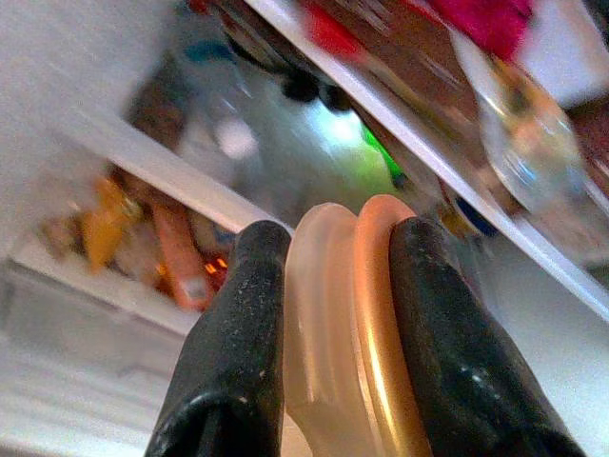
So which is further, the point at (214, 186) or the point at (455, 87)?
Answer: The point at (214, 186) lies farther out.
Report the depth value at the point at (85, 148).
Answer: Its depth is about 29.6cm.
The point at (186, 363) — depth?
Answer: Roughly 5.9cm from the viewpoint.
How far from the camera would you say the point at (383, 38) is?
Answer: I'd estimate 18.9cm.
